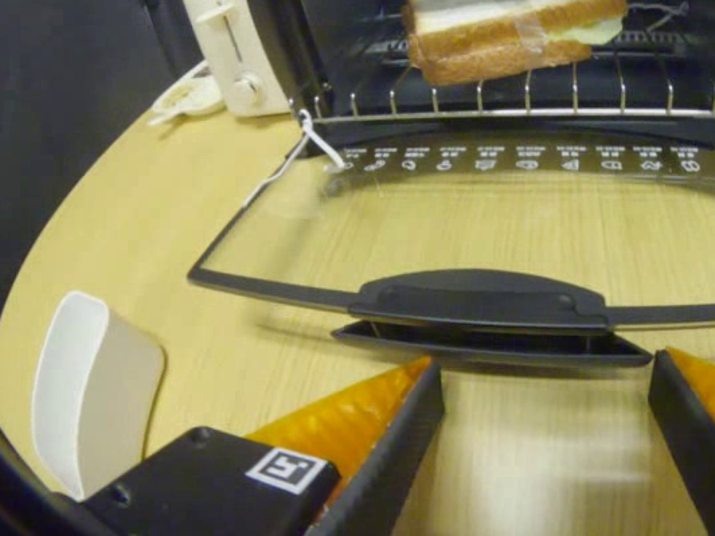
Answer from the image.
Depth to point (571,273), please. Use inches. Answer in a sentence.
The camera sees point (571,273) at a depth of 6.7 inches.
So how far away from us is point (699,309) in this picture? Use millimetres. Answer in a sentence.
The distance between the lens and point (699,309) is 100 millimetres.
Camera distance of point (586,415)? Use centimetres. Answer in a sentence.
The z-distance from the camera to point (586,415) is 13.5 centimetres.
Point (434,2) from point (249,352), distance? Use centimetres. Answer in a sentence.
Point (434,2) and point (249,352) are 22.2 centimetres apart.
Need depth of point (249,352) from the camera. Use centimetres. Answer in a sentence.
Point (249,352) sits 21.5 centimetres from the camera.
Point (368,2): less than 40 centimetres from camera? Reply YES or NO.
YES
